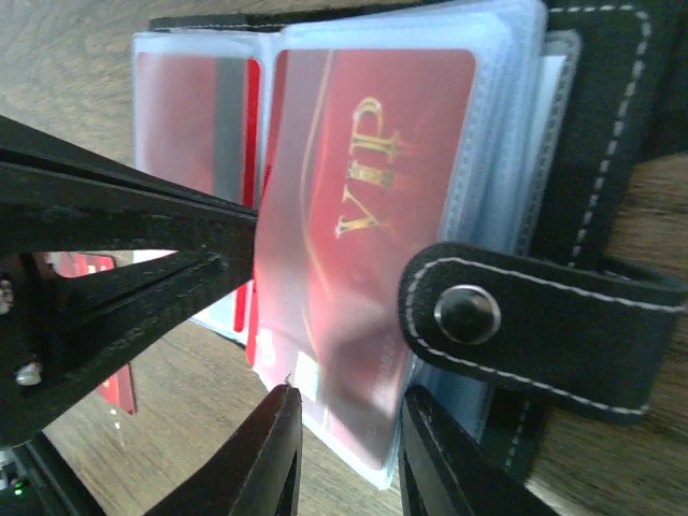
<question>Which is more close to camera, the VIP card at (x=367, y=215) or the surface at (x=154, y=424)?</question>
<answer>the VIP card at (x=367, y=215)</answer>
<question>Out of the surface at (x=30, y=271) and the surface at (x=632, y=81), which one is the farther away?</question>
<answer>the surface at (x=30, y=271)</answer>
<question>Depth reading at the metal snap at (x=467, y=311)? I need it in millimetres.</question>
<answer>65 millimetres</answer>
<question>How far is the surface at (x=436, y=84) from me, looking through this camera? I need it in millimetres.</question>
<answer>74 millimetres</answer>
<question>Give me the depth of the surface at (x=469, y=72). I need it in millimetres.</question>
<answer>71 millimetres</answer>
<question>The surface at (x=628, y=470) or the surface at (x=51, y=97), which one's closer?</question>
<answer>the surface at (x=628, y=470)</answer>
